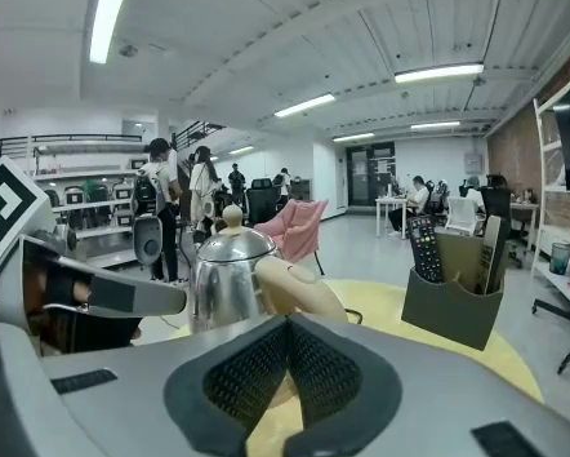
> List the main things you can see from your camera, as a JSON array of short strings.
["kettle", "yellow table", "remote controls", "remote holder", "pink chair", "people", "shelves", "desks", "office chairs", "ceiling lights", "gripper"]
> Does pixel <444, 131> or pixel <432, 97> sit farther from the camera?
pixel <444, 131>
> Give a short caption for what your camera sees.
Gripper facing a tabletop in a busy open workspace
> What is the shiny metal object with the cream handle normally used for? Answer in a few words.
Boiling and pouring water
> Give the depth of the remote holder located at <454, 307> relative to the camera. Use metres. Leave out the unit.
0.25
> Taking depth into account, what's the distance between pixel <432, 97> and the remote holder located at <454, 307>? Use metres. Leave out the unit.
4.80
